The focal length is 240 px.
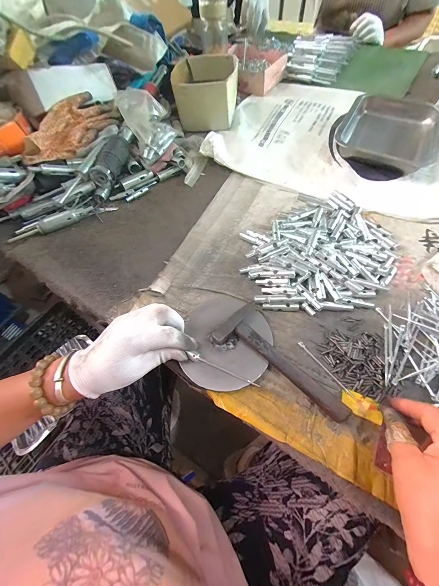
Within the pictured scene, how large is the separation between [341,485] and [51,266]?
0.50 metres

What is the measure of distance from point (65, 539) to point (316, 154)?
70.1 centimetres

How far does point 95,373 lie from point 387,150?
2.236 feet

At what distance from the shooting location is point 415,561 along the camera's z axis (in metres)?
0.18

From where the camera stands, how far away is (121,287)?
387 mm

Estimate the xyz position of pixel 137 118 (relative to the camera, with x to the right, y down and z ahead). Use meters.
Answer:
(-0.174, -0.369, 0.519)

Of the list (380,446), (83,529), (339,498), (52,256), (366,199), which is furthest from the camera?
(366,199)

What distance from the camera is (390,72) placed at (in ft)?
2.37

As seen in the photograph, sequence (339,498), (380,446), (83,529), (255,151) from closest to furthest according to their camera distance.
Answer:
1. (83,529)
2. (380,446)
3. (339,498)
4. (255,151)

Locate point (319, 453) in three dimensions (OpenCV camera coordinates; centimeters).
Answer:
(10.8, 17.3, 26.4)

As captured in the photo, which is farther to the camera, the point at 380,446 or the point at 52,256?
the point at 52,256

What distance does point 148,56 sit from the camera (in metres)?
0.56

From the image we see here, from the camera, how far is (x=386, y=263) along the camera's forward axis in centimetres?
38.2

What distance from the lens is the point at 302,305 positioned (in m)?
0.35

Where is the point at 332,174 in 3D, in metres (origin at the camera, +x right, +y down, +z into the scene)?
(0.232, -0.243, 0.501)

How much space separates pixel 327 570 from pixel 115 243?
0.57 m

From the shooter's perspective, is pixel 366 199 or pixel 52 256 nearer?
pixel 52 256

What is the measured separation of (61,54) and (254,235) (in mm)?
465

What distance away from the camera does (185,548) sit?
27.7 cm

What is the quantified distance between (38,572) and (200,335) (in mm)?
239

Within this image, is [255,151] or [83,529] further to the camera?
[255,151]

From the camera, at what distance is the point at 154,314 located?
29.1cm

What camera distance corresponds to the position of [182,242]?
0.43 meters
